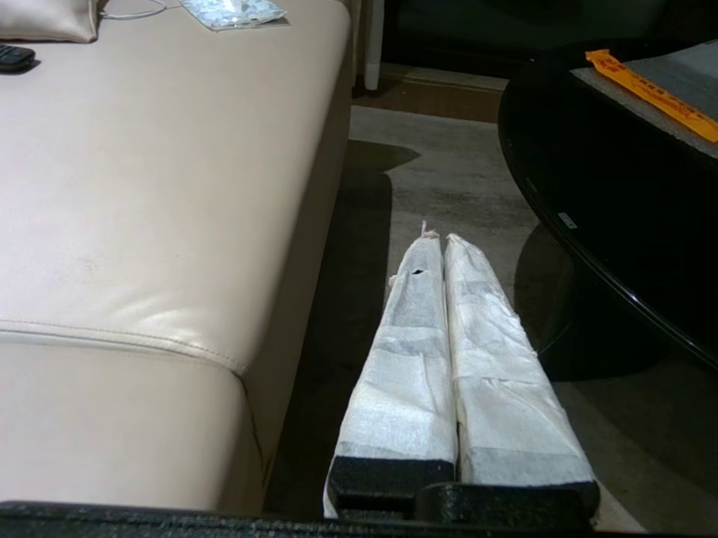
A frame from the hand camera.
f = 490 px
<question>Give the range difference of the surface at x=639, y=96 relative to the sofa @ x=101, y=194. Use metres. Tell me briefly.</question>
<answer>0.217 m more distance.</answer>
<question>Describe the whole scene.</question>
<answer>A smooth cream-coloured sofa fills the left side, with a cushion, a dark remote-like object and a plastic packet near its far end. On the right is a glossy black table with a curved edge, holding a grey flat item and an orange strip. Two gripper fingers wrapped in whitish tape reach over the greyish floor between them.</answer>
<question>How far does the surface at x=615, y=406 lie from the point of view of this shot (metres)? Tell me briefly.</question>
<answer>0.821 m, roughly.</answer>
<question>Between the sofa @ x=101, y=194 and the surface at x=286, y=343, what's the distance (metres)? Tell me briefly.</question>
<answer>Best guess: 0.229 m.</answer>
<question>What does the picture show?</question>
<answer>A robot gripper with white-wrapped fingers points down at the floor between a piece of upholstered furniture and a dark round table.</answer>
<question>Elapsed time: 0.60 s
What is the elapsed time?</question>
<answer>0.60 s</answer>
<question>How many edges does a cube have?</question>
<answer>12 edges</answer>
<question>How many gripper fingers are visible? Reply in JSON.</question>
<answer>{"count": 2}</answer>
